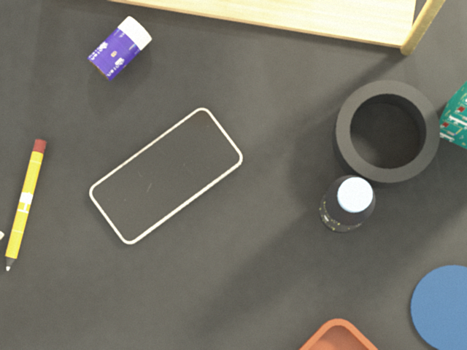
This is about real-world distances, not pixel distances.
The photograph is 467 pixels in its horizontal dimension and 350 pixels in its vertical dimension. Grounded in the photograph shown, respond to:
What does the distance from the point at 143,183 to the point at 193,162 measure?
0.055 m

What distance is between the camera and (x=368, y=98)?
1.103 meters

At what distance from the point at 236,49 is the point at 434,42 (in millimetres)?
207

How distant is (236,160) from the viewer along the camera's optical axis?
1.135m

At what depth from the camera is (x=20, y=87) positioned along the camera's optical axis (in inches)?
45.45

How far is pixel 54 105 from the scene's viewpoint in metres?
1.152

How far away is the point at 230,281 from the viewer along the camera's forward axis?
1.126 meters

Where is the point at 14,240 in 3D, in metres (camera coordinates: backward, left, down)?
(-1.121, 0.220, 0.066)

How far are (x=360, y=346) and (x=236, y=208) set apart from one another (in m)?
0.187

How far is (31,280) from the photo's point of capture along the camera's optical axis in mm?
1126

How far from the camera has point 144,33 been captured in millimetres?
1132

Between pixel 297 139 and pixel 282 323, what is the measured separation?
7.43 inches

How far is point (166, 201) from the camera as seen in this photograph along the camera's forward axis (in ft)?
3.704

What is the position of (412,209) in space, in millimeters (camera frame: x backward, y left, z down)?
(-1136, -183, 35)
